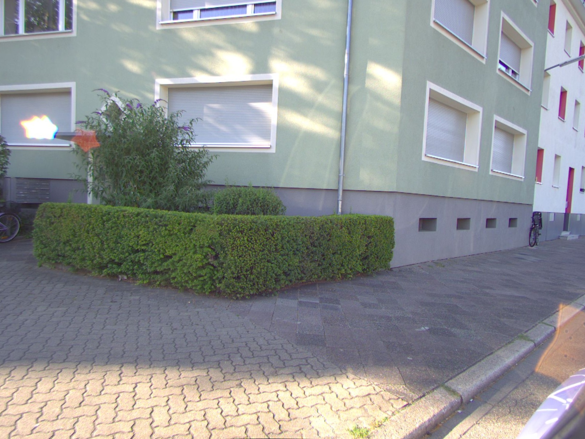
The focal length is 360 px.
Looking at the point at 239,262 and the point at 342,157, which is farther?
the point at 342,157

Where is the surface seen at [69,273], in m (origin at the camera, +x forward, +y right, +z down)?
(5.36, -3.41, 0.80)

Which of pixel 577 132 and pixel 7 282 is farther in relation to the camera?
pixel 577 132

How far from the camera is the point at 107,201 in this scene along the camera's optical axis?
6429 mm

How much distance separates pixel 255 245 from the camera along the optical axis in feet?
16.1

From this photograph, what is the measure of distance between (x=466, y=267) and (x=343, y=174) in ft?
11.8

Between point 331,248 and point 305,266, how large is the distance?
68 cm

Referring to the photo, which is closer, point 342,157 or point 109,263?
point 109,263

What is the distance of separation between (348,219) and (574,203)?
19.2 m

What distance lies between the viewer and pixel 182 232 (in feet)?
15.8

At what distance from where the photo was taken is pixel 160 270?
5.18 m

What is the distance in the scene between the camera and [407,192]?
8129 mm

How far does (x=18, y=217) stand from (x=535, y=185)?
16462mm

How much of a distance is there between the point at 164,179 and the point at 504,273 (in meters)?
7.42

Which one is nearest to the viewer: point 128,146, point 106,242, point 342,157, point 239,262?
point 239,262

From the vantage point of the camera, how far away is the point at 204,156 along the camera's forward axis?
28.1 feet

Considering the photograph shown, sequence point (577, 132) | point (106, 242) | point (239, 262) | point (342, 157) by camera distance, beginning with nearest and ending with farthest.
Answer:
point (239, 262) → point (106, 242) → point (342, 157) → point (577, 132)

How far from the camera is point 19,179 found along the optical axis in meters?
7.99

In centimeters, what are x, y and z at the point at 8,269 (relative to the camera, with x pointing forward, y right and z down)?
(543, -444, 75)

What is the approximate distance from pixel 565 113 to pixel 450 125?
39.0 feet

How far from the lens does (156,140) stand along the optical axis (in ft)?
20.3

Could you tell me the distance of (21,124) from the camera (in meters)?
10.1

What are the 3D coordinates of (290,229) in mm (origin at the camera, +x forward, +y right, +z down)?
(5385, -41, 141)
